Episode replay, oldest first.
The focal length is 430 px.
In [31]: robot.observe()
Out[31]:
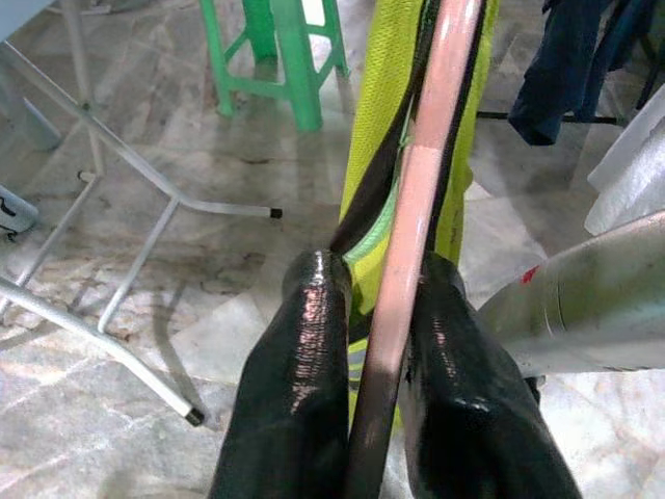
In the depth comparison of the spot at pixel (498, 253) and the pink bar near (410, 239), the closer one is the pink bar near (410, 239).
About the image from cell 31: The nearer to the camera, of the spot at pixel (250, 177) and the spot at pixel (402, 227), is the spot at pixel (402, 227).
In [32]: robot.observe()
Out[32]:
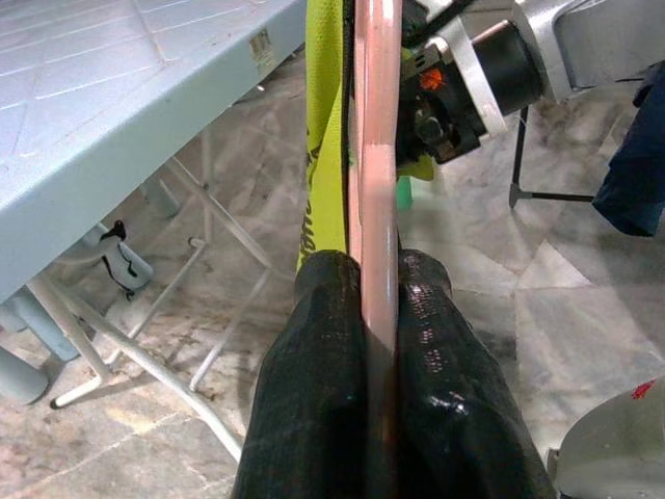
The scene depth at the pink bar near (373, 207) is seven centimetres.
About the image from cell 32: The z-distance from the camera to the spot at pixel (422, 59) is twenty-three centimetres.
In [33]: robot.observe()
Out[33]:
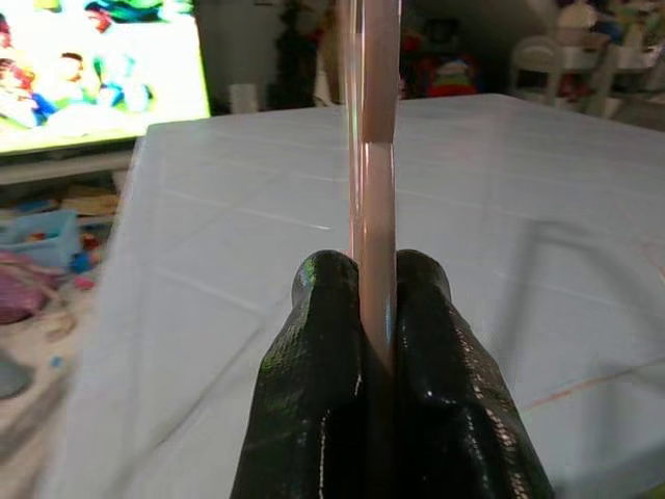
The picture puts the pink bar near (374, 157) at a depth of eight centimetres.
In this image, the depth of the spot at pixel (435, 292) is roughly eight centimetres.
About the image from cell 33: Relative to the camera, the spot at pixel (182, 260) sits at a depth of thirty-two centimetres.
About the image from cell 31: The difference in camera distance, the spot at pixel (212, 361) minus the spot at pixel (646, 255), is sixty-four centimetres.
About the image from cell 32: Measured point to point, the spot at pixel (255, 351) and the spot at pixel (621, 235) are one hundred one centimetres apart.
